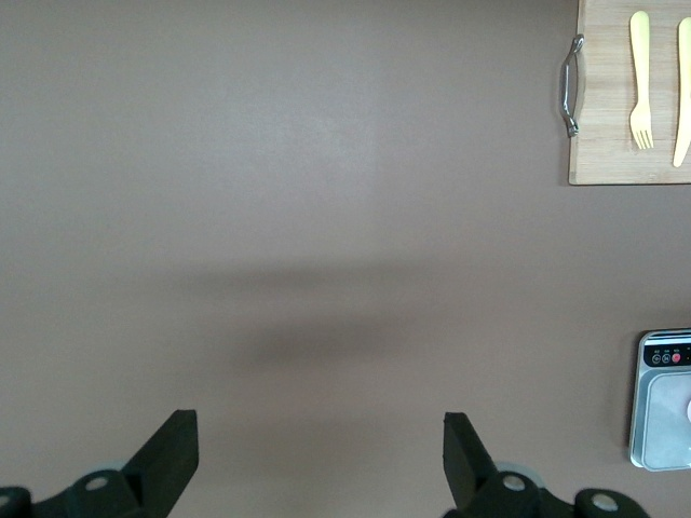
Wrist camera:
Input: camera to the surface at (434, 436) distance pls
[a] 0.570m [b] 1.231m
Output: a
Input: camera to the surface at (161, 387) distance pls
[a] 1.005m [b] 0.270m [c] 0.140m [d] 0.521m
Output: d
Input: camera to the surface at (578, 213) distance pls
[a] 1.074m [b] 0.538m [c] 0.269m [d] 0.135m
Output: b
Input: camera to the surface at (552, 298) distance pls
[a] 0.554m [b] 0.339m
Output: a
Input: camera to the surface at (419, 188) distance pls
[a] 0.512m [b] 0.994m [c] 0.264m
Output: a
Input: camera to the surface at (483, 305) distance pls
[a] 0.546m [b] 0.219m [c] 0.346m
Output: a
